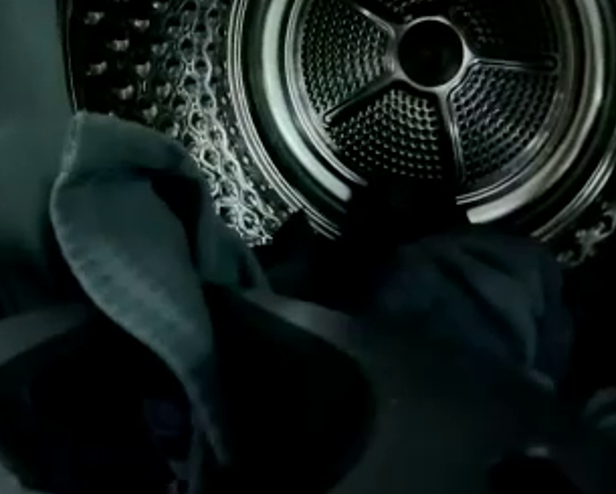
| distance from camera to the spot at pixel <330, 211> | 0.50m. |
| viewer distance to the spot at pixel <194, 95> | 0.35m. |
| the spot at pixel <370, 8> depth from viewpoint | 0.37m. |
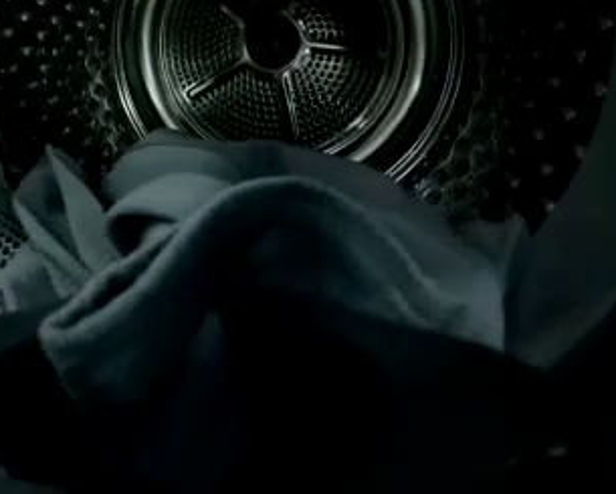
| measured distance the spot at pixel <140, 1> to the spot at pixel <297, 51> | 0.30m. |
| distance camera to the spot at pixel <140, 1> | 0.34m. |
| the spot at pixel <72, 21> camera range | 0.26m. |
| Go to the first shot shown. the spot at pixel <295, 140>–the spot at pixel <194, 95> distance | 0.18m. |
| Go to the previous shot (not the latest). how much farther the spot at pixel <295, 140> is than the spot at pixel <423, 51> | 0.09m. |
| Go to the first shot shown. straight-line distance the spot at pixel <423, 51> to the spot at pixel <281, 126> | 0.23m. |
